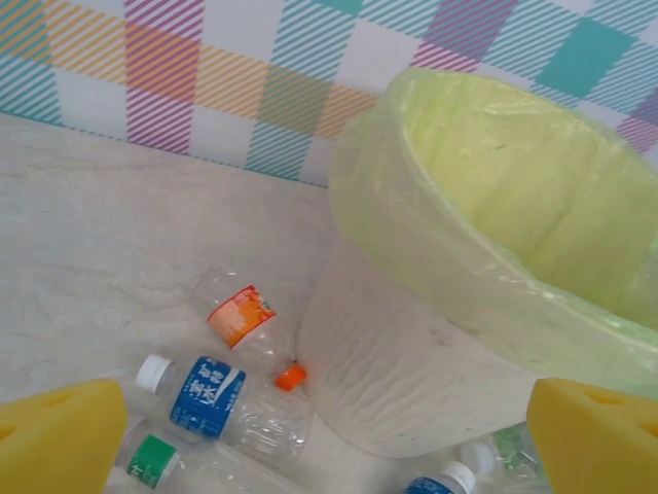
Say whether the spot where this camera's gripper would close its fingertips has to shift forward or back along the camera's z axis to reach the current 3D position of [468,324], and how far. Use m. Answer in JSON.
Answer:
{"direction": "forward", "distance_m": 0.129}

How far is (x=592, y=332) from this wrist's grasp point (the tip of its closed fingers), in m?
0.155

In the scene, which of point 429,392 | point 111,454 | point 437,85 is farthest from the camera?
point 437,85

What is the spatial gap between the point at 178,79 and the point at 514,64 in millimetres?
446

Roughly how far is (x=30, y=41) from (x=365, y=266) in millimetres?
510

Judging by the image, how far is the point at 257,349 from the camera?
0.409 meters

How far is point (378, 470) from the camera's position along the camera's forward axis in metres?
0.407

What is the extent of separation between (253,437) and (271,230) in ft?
0.962

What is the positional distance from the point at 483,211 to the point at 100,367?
42.5 centimetres

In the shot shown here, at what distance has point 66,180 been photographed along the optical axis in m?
0.503

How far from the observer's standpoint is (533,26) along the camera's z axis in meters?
0.495

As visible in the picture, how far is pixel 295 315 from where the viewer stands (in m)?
0.492

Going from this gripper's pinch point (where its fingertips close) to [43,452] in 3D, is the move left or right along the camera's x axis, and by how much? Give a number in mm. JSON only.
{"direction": "left", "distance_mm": 48}

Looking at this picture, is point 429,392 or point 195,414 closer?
point 429,392

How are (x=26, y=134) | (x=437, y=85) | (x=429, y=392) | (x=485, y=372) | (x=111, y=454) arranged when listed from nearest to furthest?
(x=111, y=454), (x=485, y=372), (x=429, y=392), (x=437, y=85), (x=26, y=134)

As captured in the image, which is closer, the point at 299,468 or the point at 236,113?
the point at 299,468

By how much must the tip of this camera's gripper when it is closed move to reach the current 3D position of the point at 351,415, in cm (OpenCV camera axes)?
(2.5, 11.9, 28.0)

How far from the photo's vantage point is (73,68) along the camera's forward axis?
51.3 cm

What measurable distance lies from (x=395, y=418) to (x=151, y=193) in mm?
411

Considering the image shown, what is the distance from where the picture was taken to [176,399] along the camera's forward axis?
0.340 meters

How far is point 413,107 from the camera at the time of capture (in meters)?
0.318

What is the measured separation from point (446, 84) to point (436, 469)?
383 millimetres

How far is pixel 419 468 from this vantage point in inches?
16.61

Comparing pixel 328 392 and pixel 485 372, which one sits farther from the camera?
pixel 328 392

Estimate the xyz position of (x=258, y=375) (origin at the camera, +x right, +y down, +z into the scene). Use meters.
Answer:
(-0.067, 0.132, 0.420)

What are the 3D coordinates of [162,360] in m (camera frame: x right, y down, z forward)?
(-0.145, 0.101, 0.363)

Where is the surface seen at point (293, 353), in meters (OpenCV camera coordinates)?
(-0.033, 0.119, 0.457)
